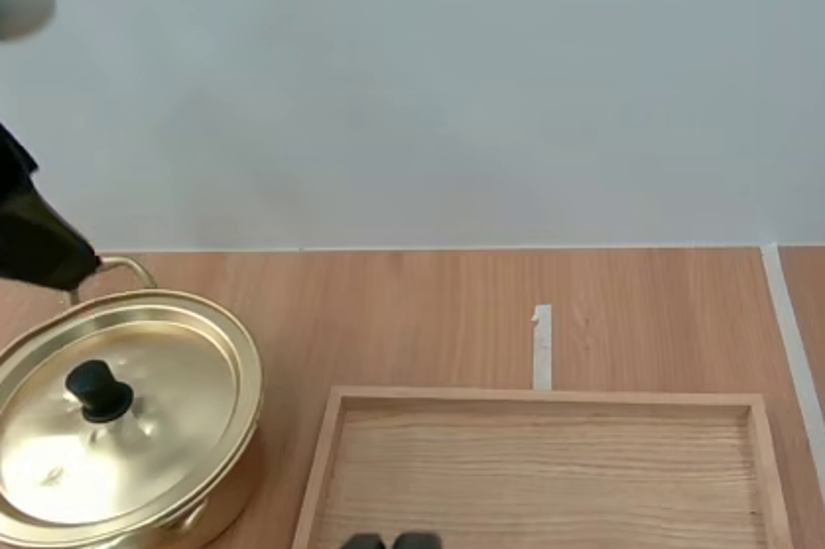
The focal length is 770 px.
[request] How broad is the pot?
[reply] 16.2cm
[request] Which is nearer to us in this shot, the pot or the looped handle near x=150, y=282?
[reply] the pot
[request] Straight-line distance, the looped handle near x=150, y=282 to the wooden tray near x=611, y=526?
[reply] 31.9cm
